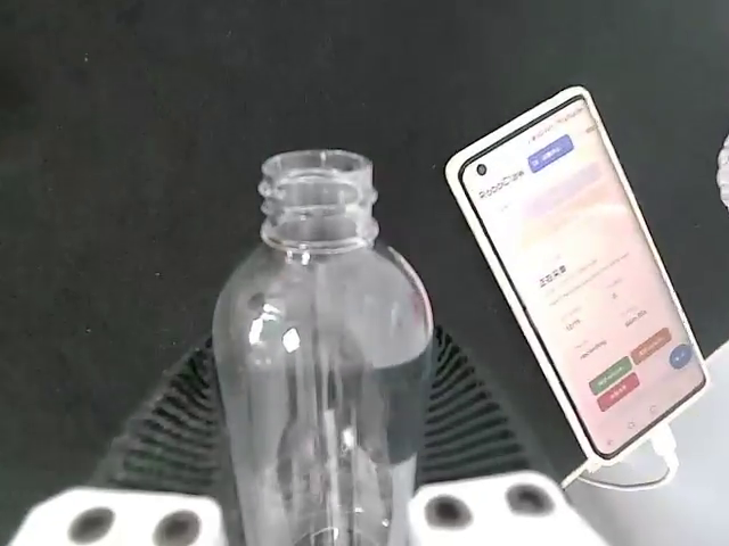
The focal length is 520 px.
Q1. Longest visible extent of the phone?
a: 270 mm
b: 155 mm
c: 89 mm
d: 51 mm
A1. b

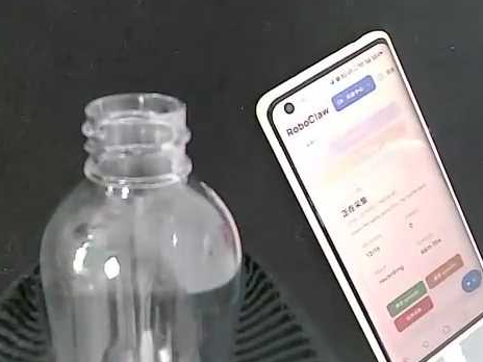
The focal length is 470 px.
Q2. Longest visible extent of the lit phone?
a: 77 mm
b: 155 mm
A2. b

